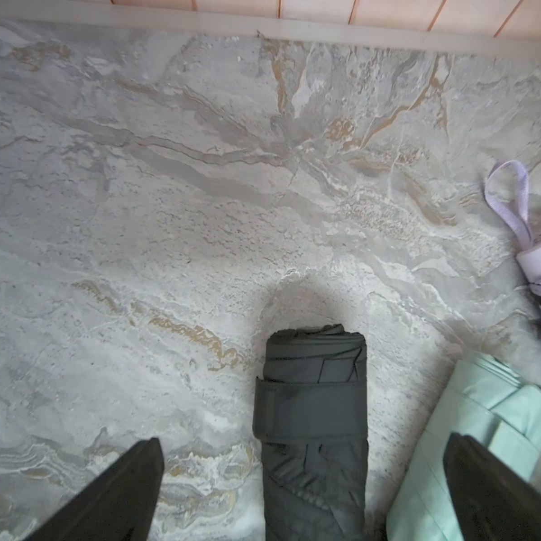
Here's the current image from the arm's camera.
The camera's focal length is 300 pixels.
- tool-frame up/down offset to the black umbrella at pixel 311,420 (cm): 6.2 down
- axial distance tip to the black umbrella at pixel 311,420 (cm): 6.0
